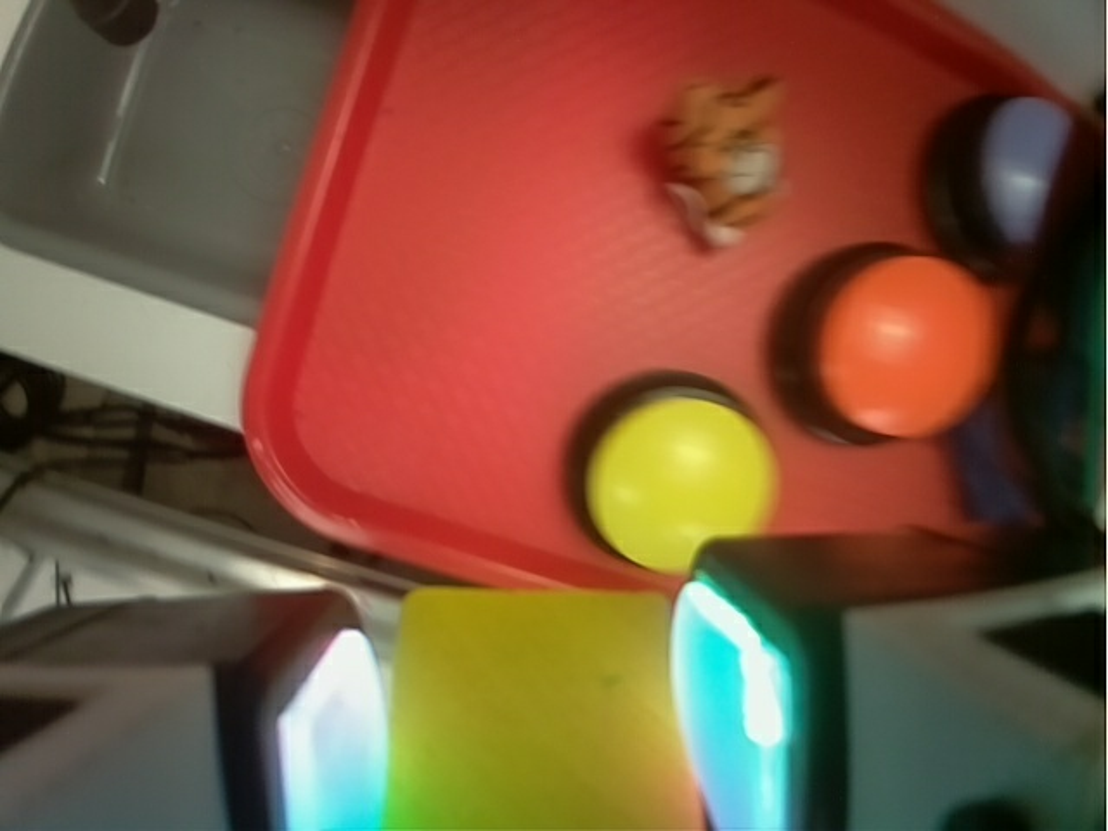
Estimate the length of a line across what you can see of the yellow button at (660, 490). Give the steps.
Real size ≈ 7.3 cm
Edges: (596, 528), (759, 433)
Size in pixels = √((759 − 596)² + (528 − 433)²) = 189 px
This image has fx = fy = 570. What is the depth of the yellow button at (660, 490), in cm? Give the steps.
Depth = focal length × real size / size in pixels = 570 × 7.3 / 189 = 22.0 cm
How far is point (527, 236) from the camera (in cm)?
23.2
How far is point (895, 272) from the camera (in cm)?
20.8
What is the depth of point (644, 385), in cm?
24.0
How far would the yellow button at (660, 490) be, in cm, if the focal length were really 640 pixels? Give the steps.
Depth = focal length × real size / size in pixels = 640 × 7.3 / 189 = 24.7 cm
